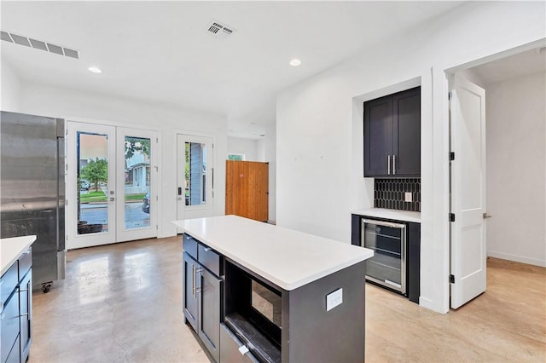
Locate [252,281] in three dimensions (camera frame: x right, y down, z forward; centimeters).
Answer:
(-14, 68, 166)

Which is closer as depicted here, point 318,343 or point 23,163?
point 318,343

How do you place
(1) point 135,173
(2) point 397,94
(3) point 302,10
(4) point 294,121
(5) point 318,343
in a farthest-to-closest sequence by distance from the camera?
(1) point 135,173 > (4) point 294,121 > (2) point 397,94 > (3) point 302,10 > (5) point 318,343

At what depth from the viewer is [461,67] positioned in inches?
92.4

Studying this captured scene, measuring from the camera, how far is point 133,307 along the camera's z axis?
8.49 ft

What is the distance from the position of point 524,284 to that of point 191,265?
4036 millimetres

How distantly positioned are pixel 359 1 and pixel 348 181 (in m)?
1.99

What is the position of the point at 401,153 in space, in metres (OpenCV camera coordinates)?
(1.57, -0.34, 2.96)

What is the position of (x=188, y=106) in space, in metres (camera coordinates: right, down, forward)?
(-1.96, -1.72, 5.59)

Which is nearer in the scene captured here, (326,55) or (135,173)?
(326,55)

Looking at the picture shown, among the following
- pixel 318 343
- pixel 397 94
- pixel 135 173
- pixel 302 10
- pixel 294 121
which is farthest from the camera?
pixel 135 173

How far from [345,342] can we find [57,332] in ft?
8.13

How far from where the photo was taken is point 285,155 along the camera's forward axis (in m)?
4.45

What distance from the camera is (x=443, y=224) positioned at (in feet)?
7.94

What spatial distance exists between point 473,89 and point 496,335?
2.46 m

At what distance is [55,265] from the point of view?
9.69 feet

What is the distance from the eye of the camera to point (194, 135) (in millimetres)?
5938

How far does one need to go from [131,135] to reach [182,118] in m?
1.20

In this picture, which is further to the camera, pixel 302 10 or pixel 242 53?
pixel 242 53

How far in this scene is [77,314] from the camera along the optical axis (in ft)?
7.98

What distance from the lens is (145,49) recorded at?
3.11 m

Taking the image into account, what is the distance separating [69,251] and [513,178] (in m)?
7.85

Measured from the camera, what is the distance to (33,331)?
7.06ft
